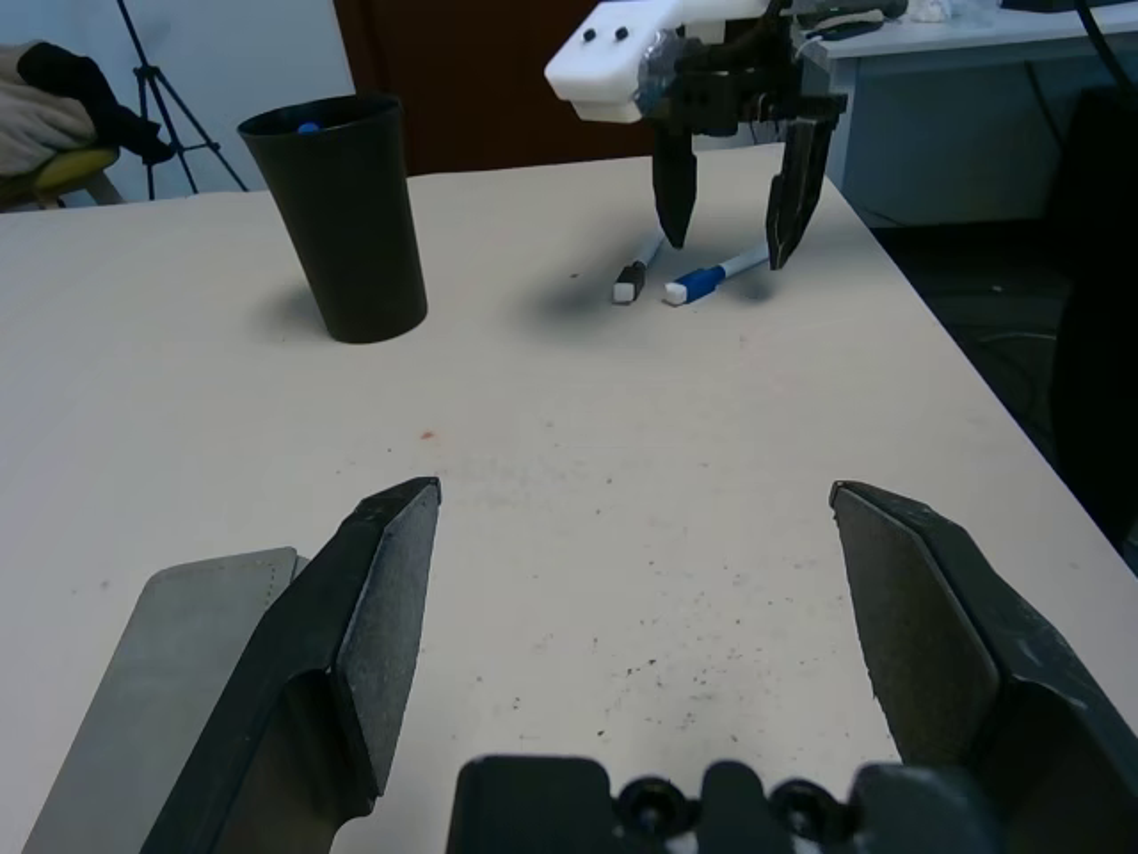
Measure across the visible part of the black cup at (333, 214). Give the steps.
Real span: about 12.8 cm
Endpoints: (317, 102), (351, 341)
Span in the image = sqrt((351 - 317)^2 + (341 - 102)^2) = 241 px
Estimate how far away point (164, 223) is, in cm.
60.7
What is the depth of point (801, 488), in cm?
25.4
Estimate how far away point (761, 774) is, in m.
0.17
